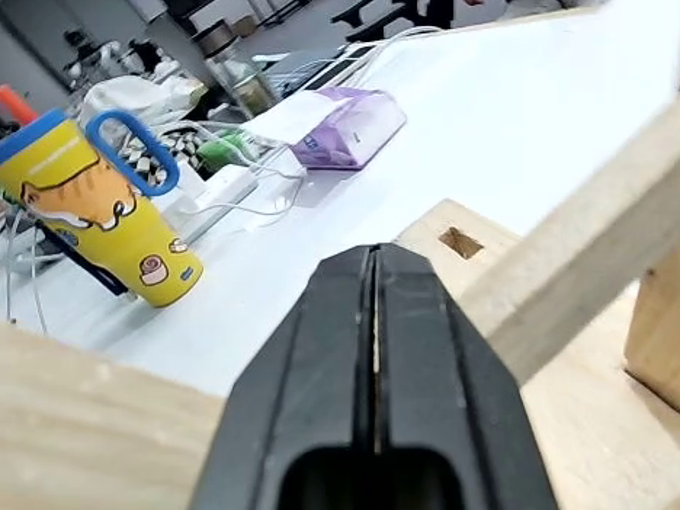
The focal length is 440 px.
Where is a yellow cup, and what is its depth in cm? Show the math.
Position in the image: (93, 202)
Edges: (68, 243), (155, 141)
Size in pixels = √((155 − 68)² + (243 − 141)²) = 134 px
True size ≈ 13.0 cm
Depth = focal length × true size ÷ size in pixels = 440 × 13.0 ÷ 134 = 42.7 cm
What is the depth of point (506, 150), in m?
0.377
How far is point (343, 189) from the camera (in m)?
0.475
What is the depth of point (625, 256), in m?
0.086
